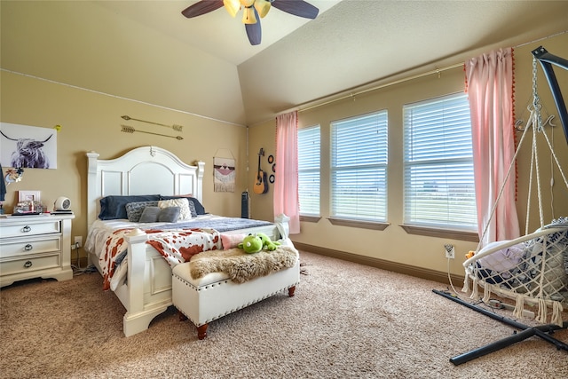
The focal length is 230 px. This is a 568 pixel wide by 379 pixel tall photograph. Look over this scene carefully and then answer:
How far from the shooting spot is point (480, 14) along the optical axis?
2.05 m

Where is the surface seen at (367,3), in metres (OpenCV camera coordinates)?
(0.81, -1.80, 2.26)

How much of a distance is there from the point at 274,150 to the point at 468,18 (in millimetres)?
3018

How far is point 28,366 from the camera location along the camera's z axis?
52.4 inches

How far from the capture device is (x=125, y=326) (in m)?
1.61

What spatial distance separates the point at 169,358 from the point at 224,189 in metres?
3.33

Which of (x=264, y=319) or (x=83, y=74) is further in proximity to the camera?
(x=83, y=74)

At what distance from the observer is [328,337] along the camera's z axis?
1.61 metres

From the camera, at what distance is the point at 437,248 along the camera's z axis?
261 centimetres

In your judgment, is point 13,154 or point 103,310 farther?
point 13,154

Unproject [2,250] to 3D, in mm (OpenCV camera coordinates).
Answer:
(-2745, 596, 2279)

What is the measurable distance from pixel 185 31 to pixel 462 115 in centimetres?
330

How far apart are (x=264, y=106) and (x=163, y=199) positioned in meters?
2.27

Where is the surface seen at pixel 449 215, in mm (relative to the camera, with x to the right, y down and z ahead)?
(1817, 282, 2568)

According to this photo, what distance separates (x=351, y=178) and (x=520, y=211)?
1.77 metres

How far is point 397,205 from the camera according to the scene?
2.93 meters

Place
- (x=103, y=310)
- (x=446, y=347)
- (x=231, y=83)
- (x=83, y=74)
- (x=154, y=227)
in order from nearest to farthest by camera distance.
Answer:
(x=446, y=347)
(x=103, y=310)
(x=154, y=227)
(x=83, y=74)
(x=231, y=83)

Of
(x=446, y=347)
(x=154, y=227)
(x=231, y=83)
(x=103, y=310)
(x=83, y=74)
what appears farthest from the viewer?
(x=231, y=83)

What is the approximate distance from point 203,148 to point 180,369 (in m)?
3.54

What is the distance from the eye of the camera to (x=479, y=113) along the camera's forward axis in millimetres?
2307

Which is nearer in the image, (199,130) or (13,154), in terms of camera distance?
(13,154)

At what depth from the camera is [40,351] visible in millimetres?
1460

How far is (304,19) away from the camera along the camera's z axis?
2.62 m
